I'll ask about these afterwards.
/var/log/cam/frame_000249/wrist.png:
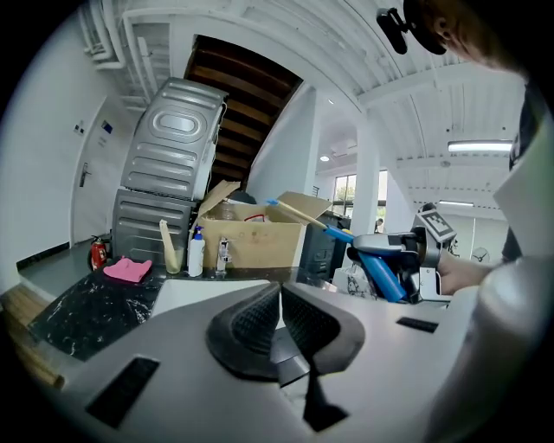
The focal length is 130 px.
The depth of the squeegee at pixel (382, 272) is 0.16 metres.
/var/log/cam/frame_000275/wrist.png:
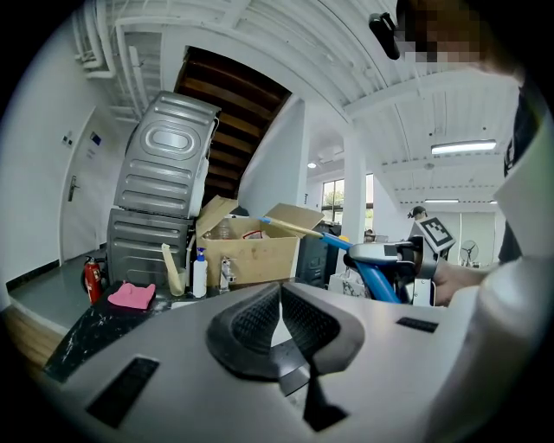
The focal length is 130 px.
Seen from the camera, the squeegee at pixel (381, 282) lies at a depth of 0.16 metres.
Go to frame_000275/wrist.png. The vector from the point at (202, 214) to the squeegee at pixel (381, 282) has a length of 1.01 metres.
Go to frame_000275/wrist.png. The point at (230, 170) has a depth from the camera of 2.09 metres.
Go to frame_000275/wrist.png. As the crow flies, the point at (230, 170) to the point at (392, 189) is 4.62 metres.
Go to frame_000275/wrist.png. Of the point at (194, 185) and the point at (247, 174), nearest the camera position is the point at (194, 185).
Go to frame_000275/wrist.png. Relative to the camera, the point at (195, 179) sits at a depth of 0.71 metres.
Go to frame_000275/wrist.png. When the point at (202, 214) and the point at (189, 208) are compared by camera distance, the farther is the point at (202, 214).
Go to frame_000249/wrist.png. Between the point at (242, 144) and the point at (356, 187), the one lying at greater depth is the point at (242, 144).
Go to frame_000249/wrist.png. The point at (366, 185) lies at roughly 1.35 metres from the camera.
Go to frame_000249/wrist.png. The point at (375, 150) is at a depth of 1.30 metres.
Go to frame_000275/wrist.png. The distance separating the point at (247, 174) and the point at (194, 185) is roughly 1.73 metres.
